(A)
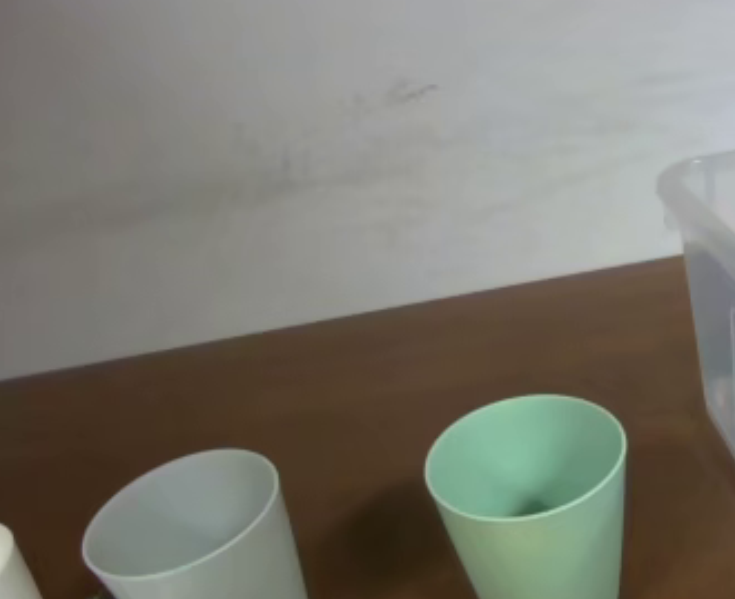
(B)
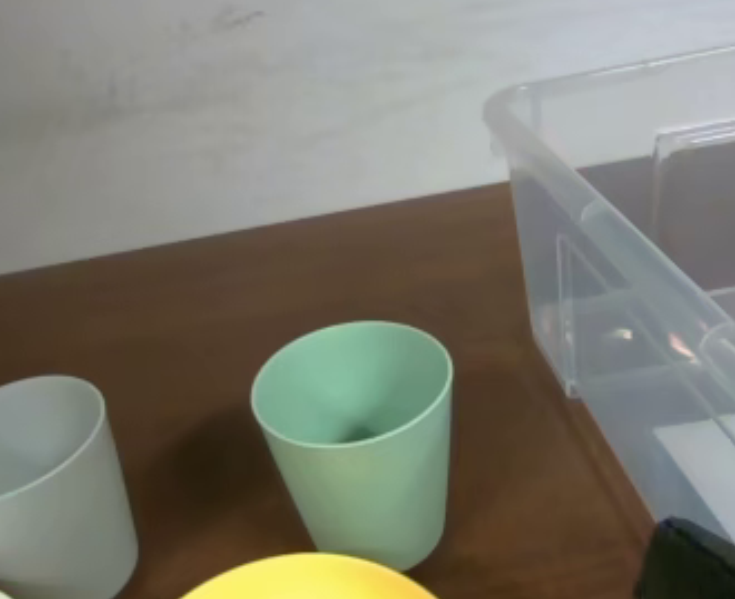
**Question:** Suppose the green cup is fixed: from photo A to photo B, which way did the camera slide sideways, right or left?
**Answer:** Right

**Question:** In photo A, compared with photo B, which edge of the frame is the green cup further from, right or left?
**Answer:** Left

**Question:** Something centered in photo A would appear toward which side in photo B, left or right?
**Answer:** Left

